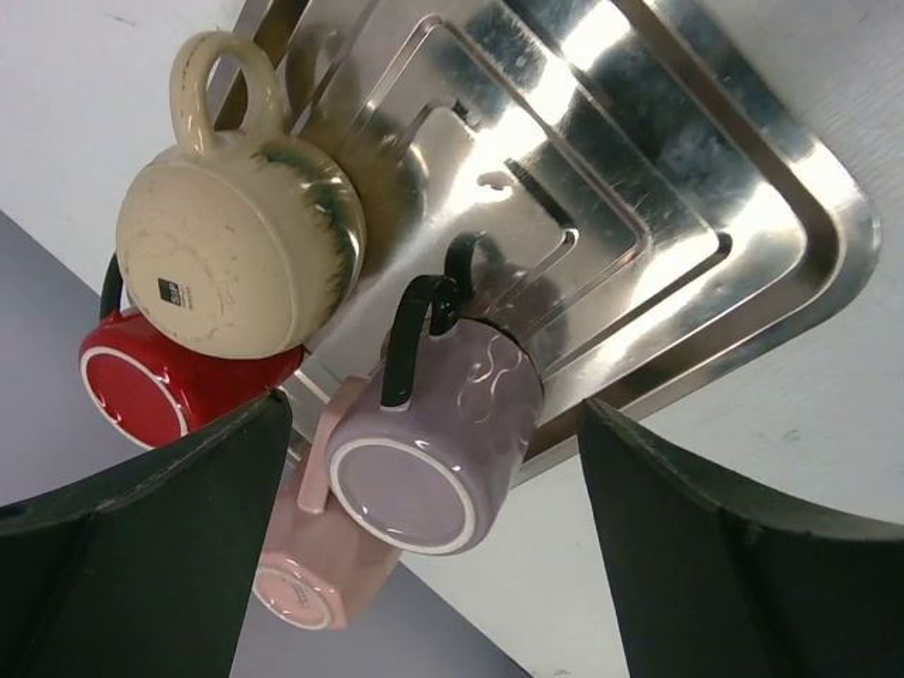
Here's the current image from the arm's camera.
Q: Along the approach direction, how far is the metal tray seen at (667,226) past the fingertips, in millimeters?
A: 101 mm more.
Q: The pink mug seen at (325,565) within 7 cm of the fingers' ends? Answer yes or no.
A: No
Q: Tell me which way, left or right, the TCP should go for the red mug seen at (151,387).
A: Left!
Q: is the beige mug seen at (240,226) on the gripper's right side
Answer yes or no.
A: No
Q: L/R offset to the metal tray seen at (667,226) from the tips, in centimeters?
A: 9.3 cm right, approximately.
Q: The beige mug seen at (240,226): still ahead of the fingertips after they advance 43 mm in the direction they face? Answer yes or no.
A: Yes
